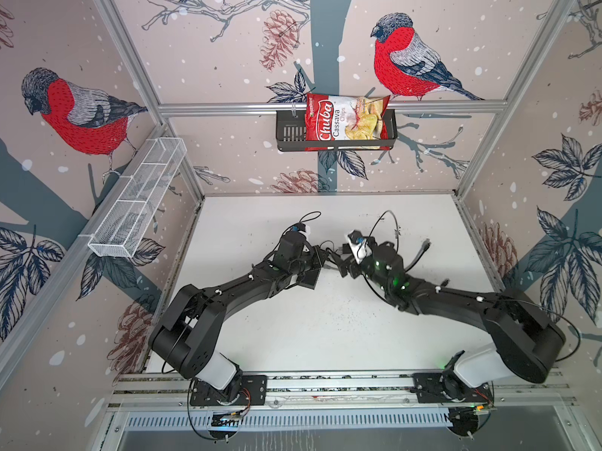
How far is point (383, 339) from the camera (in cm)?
83.8
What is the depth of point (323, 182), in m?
1.261
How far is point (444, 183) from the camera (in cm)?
125.0
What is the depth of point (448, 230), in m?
1.116
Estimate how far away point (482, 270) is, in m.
1.001
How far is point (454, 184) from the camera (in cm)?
126.1
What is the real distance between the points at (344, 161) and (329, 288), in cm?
54.5
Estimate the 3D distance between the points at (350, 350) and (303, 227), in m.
0.399
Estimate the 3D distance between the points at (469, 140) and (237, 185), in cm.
100.1
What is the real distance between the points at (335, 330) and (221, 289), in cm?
46.7
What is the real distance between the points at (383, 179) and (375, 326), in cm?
65.2
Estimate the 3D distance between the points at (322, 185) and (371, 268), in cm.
62.2
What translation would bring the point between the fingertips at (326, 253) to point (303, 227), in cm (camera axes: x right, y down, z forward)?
-7.2, -8.7, -5.4
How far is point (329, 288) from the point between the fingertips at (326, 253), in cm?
14.0
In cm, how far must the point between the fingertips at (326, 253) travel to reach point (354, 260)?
15.2
